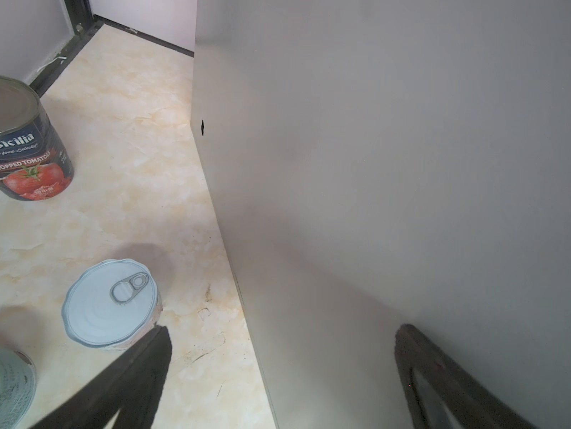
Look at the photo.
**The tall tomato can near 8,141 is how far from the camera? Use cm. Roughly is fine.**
22 centimeters.

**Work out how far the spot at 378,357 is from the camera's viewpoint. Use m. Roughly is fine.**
0.12 meters.

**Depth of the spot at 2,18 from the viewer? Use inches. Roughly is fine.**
13 inches.

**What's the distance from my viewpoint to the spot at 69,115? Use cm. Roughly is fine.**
34 centimeters.

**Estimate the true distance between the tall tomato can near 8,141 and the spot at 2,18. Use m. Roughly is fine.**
0.28 meters.

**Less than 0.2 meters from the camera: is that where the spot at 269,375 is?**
No.

